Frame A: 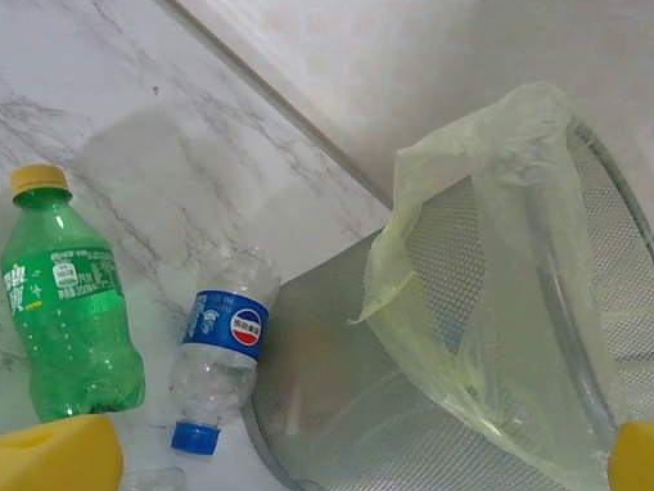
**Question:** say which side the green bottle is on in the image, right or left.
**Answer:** left

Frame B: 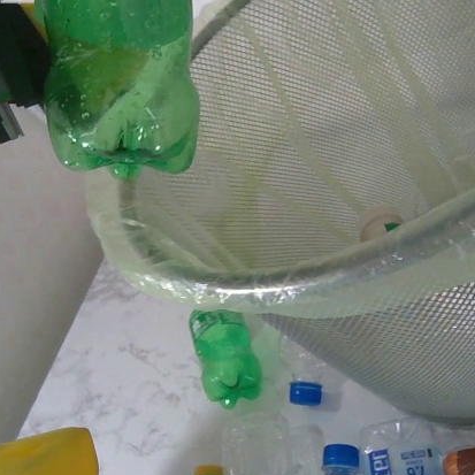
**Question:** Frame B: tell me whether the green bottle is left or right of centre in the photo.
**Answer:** left

